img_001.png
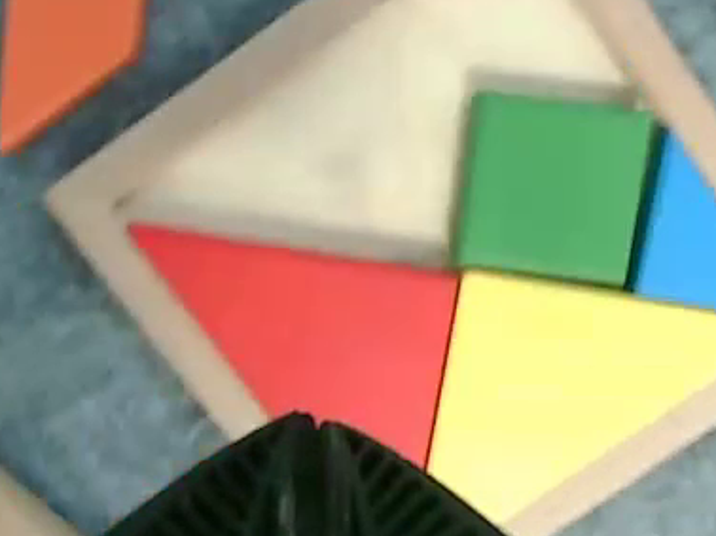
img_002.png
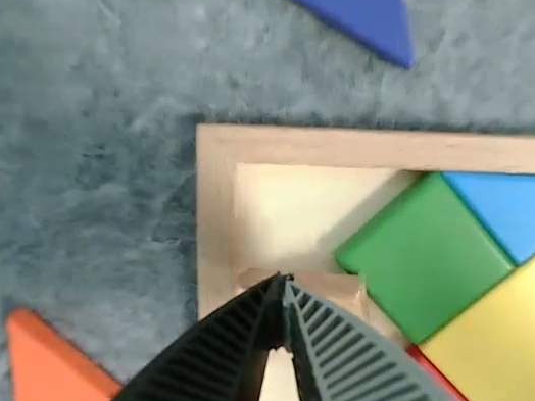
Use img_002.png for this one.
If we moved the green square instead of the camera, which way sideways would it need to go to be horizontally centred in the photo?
left
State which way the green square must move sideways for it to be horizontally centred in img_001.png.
left
